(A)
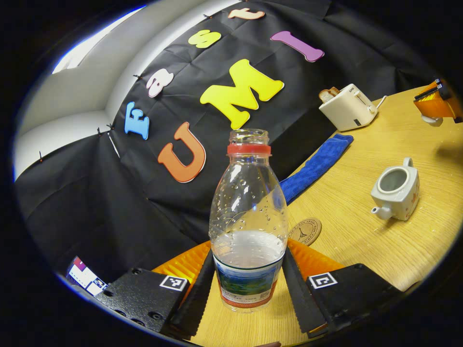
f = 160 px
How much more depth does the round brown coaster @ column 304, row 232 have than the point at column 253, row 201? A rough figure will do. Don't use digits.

one hundred fifty-nine millimetres

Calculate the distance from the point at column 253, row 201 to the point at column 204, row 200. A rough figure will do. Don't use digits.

seven hundred six millimetres

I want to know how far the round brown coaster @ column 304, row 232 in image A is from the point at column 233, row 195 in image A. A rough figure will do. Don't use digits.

two hundred thirty-seven millimetres

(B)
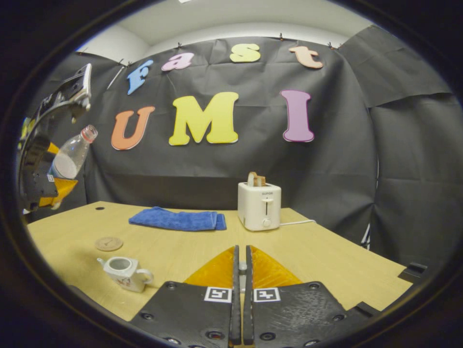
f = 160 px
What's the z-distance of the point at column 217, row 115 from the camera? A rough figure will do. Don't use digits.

seven hundred twenty-seven millimetres

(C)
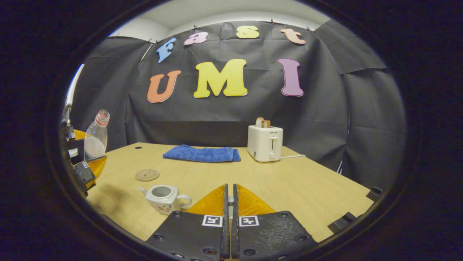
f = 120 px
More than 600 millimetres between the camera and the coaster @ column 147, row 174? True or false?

false

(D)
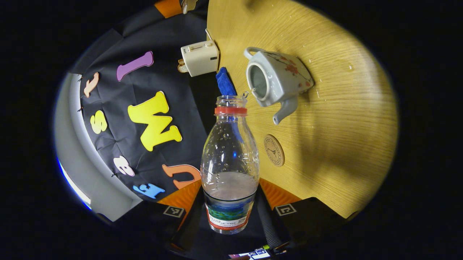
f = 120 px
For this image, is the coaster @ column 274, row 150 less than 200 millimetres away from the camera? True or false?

false

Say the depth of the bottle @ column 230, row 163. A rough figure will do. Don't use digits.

ninety-one millimetres

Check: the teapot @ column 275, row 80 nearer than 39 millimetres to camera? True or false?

false

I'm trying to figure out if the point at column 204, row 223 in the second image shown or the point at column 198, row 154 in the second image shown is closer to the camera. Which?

the point at column 204, row 223 in the second image shown

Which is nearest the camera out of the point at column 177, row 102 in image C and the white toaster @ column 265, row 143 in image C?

the white toaster @ column 265, row 143 in image C

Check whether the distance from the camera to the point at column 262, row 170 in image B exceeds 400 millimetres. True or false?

true

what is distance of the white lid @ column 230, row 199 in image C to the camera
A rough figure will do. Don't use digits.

one hundred three millimetres

